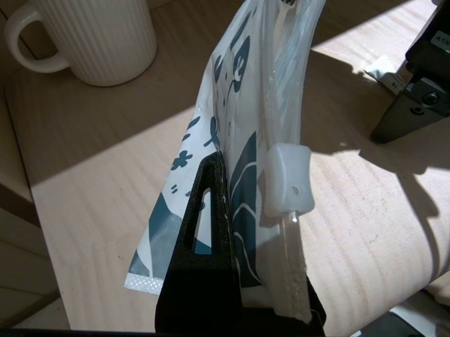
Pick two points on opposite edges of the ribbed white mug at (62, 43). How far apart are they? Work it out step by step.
Real size ≈ 12.5 cm
Opposite edges: (7, 43), (155, 43)
Size in pixels = 155 − 7 = 148 px
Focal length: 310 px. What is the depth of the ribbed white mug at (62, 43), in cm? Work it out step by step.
Distance from the camera = focal length × real size / size in pixels = 310 × 12.5 / 148 = 26.2 cm
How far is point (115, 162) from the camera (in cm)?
25.9
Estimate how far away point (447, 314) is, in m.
0.642
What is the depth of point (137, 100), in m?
0.286
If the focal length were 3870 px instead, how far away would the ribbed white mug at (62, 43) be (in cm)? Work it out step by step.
Distance from the camera = focal length × real size / size in pixels = 3870 × 12.5 / 148 = 326.9 cm
